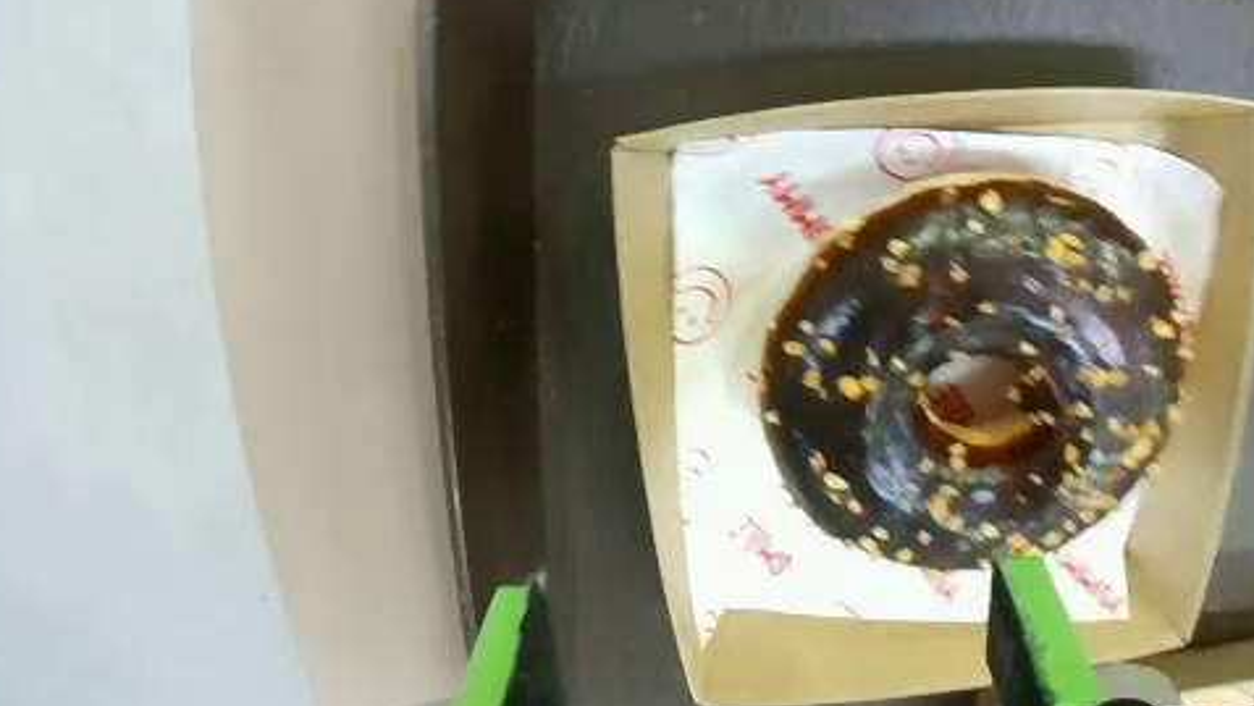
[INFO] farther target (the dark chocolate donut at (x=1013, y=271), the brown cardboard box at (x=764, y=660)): The brown cardboard box
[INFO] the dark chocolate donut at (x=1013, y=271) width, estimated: 9 cm
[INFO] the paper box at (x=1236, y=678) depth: 25 cm
